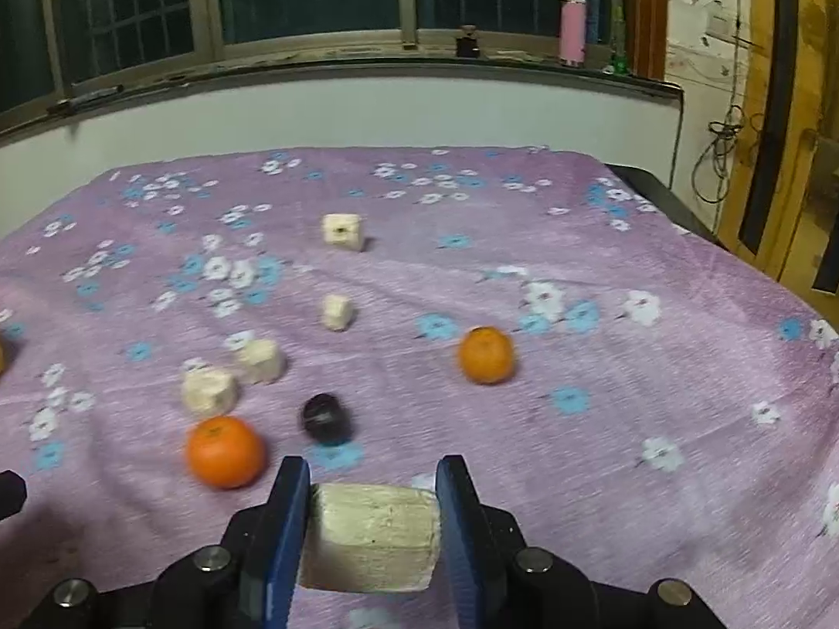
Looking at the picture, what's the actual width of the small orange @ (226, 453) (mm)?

About 34 mm across.

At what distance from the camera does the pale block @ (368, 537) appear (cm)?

Maybe 10 cm.

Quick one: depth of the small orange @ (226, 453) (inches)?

Looks like 7 in.

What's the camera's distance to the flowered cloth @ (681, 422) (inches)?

The depth is 8 in.

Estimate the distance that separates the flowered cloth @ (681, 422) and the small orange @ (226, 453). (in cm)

Approximately 22 cm.

